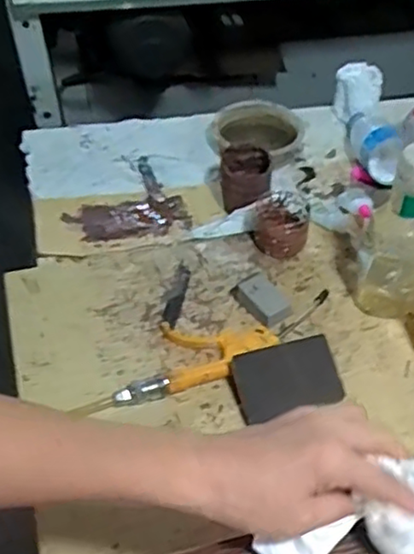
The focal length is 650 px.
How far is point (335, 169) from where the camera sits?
36.62 inches

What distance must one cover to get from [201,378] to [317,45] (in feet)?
4.17

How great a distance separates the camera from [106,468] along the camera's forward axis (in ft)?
1.21

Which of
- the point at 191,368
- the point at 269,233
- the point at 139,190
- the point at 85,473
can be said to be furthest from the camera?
the point at 139,190

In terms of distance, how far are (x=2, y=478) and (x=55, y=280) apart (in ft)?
1.39

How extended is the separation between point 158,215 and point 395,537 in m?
0.57

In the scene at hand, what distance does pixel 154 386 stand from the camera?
25.56 inches

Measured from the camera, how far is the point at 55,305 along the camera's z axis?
29.33 inches

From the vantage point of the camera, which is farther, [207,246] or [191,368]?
[207,246]

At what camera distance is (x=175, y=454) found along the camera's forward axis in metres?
0.37

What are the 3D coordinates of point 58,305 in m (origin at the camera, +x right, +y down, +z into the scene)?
(-0.162, 0.034, 0.745)

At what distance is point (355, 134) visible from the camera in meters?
0.96

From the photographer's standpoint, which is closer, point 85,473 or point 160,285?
point 85,473

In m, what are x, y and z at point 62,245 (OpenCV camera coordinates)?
(-0.171, -0.034, 0.823)

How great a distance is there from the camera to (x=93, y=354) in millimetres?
696

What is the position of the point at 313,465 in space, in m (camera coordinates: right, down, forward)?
(0.060, 0.107, 0.357)

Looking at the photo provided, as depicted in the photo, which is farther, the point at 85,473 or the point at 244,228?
the point at 244,228

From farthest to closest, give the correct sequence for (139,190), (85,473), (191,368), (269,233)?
1. (139,190)
2. (269,233)
3. (191,368)
4. (85,473)

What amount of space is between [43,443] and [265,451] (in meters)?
0.12

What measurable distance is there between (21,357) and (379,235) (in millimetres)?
386

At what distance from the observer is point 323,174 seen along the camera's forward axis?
3.019 ft

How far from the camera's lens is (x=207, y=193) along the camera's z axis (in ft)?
2.94

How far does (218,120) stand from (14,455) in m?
0.69
